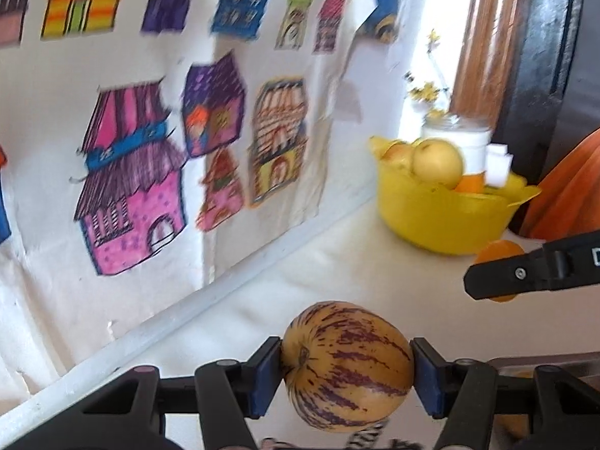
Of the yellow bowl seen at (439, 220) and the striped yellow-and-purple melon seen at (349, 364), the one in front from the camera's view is the striped yellow-and-purple melon.
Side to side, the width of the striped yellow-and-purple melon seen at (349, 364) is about 5 centimetres.
